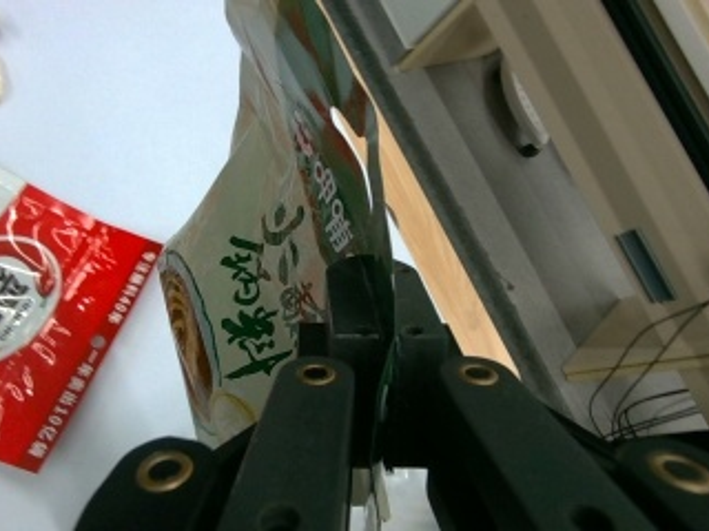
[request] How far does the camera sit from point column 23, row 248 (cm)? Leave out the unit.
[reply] 29.2
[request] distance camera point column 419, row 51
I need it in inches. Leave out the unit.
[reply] 61.6
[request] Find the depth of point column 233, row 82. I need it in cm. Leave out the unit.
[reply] 43.7
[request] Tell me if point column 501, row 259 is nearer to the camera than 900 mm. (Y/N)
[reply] N
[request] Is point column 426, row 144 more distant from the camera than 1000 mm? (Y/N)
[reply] Y
